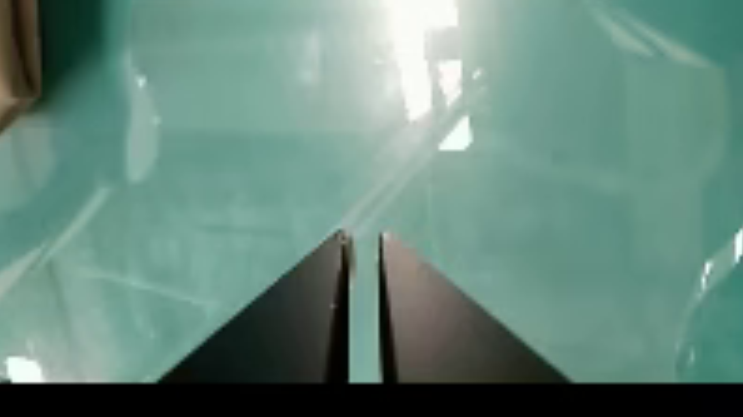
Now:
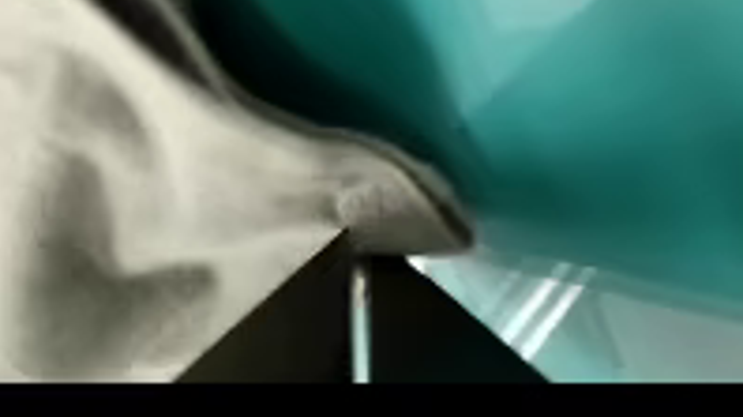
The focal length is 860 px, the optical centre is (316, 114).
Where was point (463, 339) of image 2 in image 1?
on the gripper
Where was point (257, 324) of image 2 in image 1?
on the gripper
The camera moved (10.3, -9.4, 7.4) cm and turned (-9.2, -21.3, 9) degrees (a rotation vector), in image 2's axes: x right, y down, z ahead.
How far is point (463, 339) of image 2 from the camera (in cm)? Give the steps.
Match in image 1: it moves with the camera, so can't triangulate
Estimated depth ~ 13.8 cm
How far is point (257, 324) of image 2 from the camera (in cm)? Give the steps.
Match in image 1: it moves with the camera, so can't triangulate
Estimated depth ~ 14.6 cm
